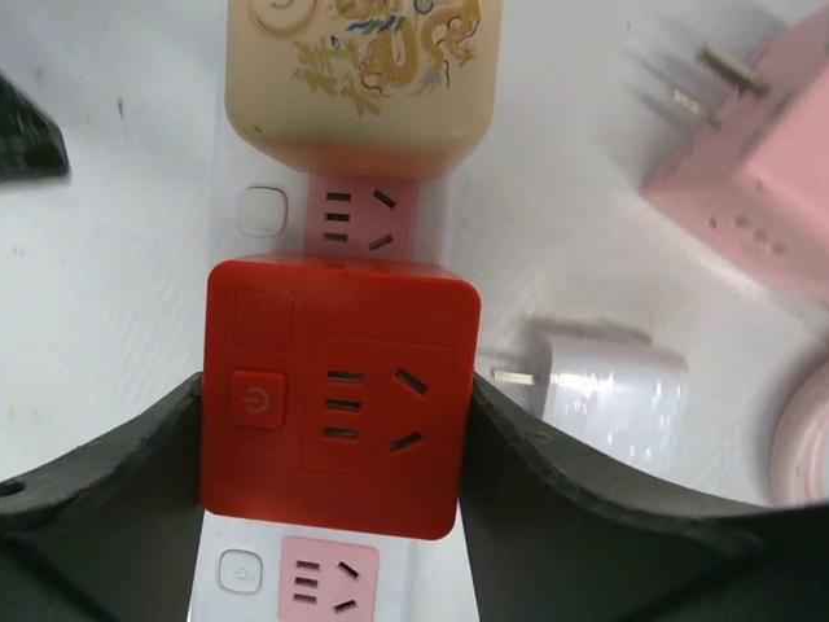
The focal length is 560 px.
If the picture were rotated 90 degrees clockwise, would the pink cube adapter near 786,195 appear below or above the red cube plug near 338,390?
=> Below
In top-left-origin pixel coordinates, would checking whether the y of the red cube plug near 338,390 is below the y of the beige cube plug near 360,78 numerically return true?
=> No
Which direction, left or right, should a viewer glance to move from the white adapter near 597,390 over to the beige cube plug near 360,78 in this picture?
=> Left
If this photo were flipped upside down, would the beige cube plug near 360,78 appear below the red cube plug near 338,390?
=> Yes
Going by the picture, should the white adapter near 597,390 be shifted right or left to make it more off-centre?
=> Right
If the rule is 'grab the white adapter near 597,390 unless it is farther from the camera than the beige cube plug near 360,78', should the white adapter near 597,390 be grabbed?
=> No
